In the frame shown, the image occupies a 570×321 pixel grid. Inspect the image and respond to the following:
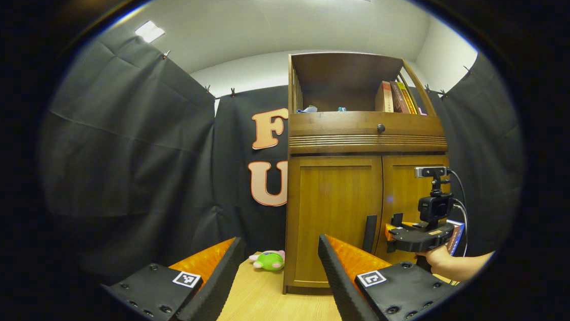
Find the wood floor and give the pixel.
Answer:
(270,304)

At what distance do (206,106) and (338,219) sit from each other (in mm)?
1227

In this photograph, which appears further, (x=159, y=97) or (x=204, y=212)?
(x=204, y=212)

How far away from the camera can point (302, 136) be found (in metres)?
0.50

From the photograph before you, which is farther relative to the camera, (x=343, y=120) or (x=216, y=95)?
(x=216, y=95)

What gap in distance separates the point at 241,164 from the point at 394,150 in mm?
974

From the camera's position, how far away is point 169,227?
0.61 meters

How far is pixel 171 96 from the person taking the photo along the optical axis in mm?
719

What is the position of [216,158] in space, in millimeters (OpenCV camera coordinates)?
(-486, -15, 1078)

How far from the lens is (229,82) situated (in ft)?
6.86

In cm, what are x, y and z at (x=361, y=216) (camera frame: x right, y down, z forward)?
(22.8, 18.4, 41.5)

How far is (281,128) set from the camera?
1.11m

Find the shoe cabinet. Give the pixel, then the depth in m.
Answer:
(361, 183), 0.433 m

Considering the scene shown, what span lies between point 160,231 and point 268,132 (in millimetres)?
988

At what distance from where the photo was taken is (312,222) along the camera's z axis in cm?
44.3

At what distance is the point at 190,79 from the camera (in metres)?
0.89

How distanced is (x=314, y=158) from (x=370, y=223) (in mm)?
277

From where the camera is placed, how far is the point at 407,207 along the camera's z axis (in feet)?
1.26

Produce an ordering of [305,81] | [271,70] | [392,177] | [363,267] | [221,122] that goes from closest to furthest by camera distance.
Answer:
1. [363,267]
2. [392,177]
3. [305,81]
4. [221,122]
5. [271,70]
